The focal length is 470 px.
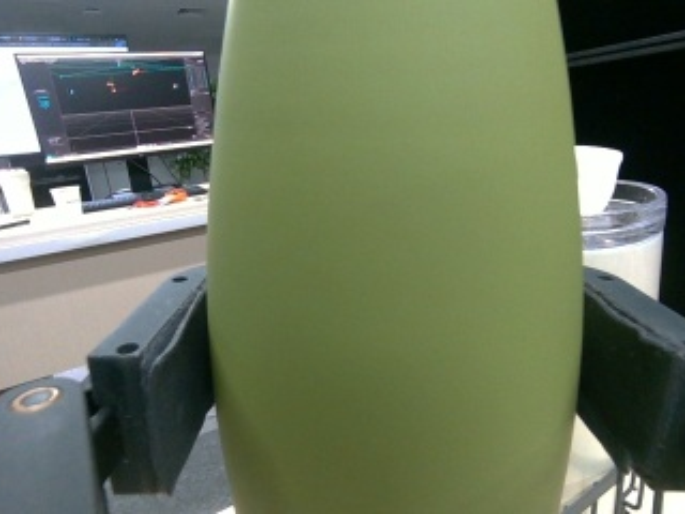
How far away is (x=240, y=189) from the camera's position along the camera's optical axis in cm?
6.7

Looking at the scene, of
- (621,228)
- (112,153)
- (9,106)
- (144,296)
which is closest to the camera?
(621,228)

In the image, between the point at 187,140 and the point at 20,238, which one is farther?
the point at 187,140

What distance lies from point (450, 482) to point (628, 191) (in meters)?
0.241

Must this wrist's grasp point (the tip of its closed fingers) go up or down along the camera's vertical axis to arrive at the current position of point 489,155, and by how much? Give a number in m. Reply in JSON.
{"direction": "up", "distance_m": 0.021}

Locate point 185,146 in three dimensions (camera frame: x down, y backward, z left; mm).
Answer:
(-415, -1755, 591)

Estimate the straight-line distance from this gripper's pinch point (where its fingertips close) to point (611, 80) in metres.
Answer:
1.299

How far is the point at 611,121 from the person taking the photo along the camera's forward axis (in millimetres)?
1162

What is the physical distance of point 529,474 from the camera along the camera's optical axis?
7.1cm

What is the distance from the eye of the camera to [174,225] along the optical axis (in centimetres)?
138.7

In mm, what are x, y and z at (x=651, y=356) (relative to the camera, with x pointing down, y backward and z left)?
(15, -70, -47)

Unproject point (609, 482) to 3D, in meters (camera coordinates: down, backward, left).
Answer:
(0.126, -0.253, -0.148)

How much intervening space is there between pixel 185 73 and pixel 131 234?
27.78 inches

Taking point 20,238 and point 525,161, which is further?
point 20,238

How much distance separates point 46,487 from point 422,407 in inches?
1.77

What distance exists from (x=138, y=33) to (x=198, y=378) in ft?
15.289

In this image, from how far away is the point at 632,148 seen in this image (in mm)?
1127

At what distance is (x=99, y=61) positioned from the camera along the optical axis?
156.0 cm

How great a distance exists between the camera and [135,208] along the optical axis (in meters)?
1.448

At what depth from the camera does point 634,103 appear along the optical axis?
3.623ft

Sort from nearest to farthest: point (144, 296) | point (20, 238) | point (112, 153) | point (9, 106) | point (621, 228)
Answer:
point (621, 228)
point (20, 238)
point (144, 296)
point (112, 153)
point (9, 106)

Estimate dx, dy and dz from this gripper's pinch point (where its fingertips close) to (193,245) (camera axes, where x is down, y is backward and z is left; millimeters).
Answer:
(-44, -1340, 474)

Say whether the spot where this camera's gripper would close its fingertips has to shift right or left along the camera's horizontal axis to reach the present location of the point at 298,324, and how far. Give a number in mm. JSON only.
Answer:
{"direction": "left", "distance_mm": 18}

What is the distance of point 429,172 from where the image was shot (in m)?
0.059

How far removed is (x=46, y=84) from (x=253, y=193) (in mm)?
1806

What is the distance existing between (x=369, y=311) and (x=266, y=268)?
0.052ft

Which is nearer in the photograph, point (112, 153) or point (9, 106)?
point (112, 153)
